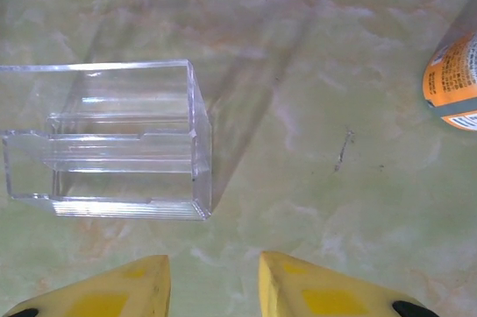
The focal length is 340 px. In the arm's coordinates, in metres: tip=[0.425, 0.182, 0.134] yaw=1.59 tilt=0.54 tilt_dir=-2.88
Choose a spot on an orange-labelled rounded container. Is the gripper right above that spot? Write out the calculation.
Orange-labelled rounded container: pixel (458, 80)
Spot straight below the gripper: (241, 213)
Gap right in the image ≈ 0.109 m
Gap up in the image ≈ 0.069 m
Image right, in the arm's axes = (cos(yaw), sin(yaw)) = (cos(1.59), sin(1.59)) = (-0.019, 1.000)
Image up, in the arm's axes = (-sin(yaw), cos(yaw)) = (-1.000, -0.019)
Move = gap right × image right + gap up × image up = 0.109 × (-0.019, 1.000) + 0.069 × (-1.000, -0.019) = (-0.071, 0.108) m
Goal = tip + move = (0.425, 0.182) + (-0.071, 0.108) = (0.354, 0.290) m
Length of the move = √((-0.071)² + 0.108²) = 0.129 m
Lined up (within 0.02 m)? 0.129 ≥ 0.02, so no
